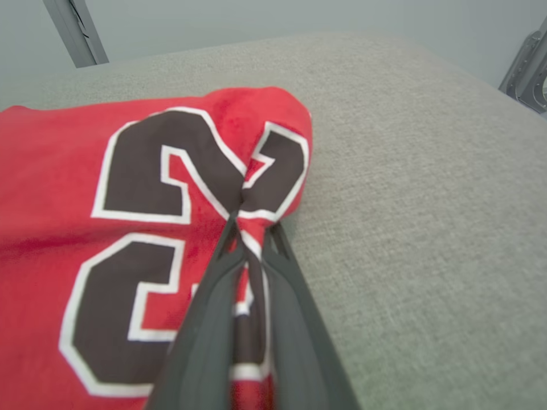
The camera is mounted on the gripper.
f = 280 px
Check if point (355, 57) is closer to camera than point (397, 197). Reply YES or NO. NO
Check if point (494, 308) is closer to camera than point (388, 126). Reply YES or NO. YES
Check if point (447, 168) is closer to camera than point (318, 112). Reply YES or NO. YES
How far is point (543, 150) from where the picture was taken? In centimetres, please. 16 centimeters
